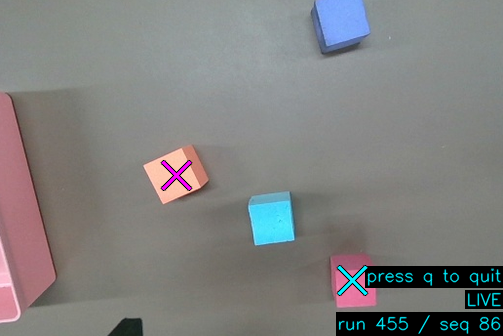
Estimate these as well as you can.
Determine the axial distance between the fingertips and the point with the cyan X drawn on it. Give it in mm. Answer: roughly 378 mm
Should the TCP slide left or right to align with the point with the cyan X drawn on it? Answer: right
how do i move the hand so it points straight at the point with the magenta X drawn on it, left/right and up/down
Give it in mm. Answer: left 132 mm, up 46 mm
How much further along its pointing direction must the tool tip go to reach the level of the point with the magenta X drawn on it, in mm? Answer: roughly 357 mm
